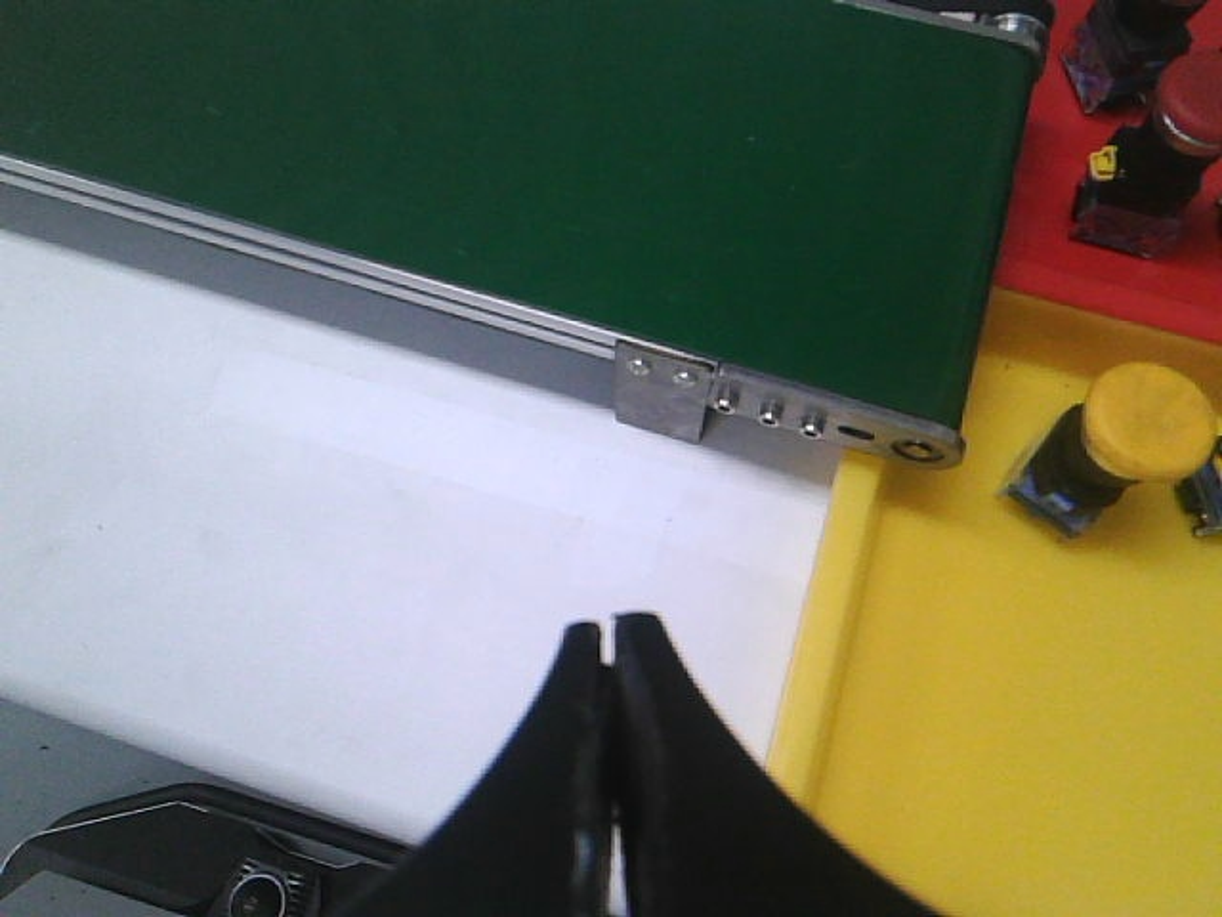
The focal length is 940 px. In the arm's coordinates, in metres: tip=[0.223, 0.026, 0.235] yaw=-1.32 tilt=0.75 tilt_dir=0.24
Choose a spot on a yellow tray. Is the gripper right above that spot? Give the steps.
Yellow tray: pixel (999, 726)
Going straight down, the gripper lands at: (618, 776)
Error right in the image ≈ 0.131 m
Error up in the image ≈ 0.015 m
Image right, in the arm's axes = (cos(yaw), sin(yaw)) = (cos(-1.32), sin(-1.32)) = (0.248, -0.969)
Image up, in the arm's axes = (-sin(yaw), cos(yaw)) = (0.969, 0.248)
Move = error right × image right + error up × image up = 0.131 × (0.248, -0.969) + 0.015 × (0.969, 0.248) = (0.047, -0.123) m
New position = tip + move = (0.223, 0.026) + (0.047, -0.123) = (0.270, -0.097) m
Length of the move = √(0.047² + (-0.123)²) = 0.132 m
Lined up (within 0.02 m)? 0.132 ≥ 0.02, so no
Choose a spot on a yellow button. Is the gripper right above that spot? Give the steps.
Yellow button: pixel (1148, 419)
Going straight down, the gripper lands at: (618, 776)
Error right in the image ≈ 0.160 m
Error up in the image ≈ 0.095 m
Image right, in the arm's axes = (cos(yaw), sin(yaw)) = (cos(-1.32), sin(-1.32)) = (0.248, -0.969)
Image up, in the arm's axes = (-sin(yaw), cos(yaw)) = (0.969, 0.248)
Move = error right × image right + error up × image up = 0.160 × (0.248, -0.969) + 0.095 × (0.969, 0.248) = (0.132, -0.131) m
New position = tip + move = (0.223, 0.026) + (0.132, -0.131) = (0.355, -0.105) m
Length of the move = √(0.132² + (-0.131)²) = 0.186 m
Lined up (within 0.02 m)? 0.186 ≥ 0.02, so no
